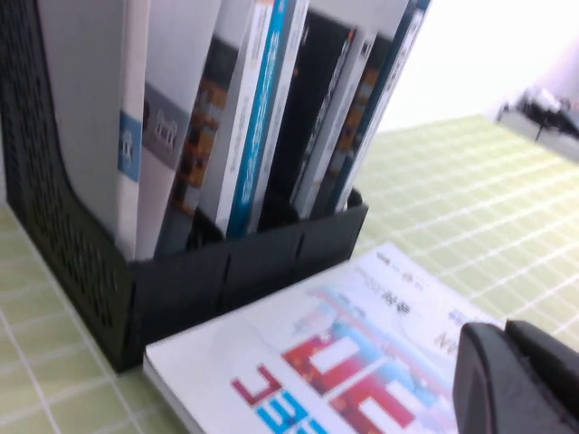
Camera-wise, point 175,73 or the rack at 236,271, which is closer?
Point 175,73 is in front.

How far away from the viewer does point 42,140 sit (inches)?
About 18.3 in from the camera.

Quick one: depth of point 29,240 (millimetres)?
Its depth is about 553 mm.

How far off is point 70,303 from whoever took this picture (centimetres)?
Depth: 49.5 cm.

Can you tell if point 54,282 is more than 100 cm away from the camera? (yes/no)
No.

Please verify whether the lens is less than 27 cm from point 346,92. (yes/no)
No.

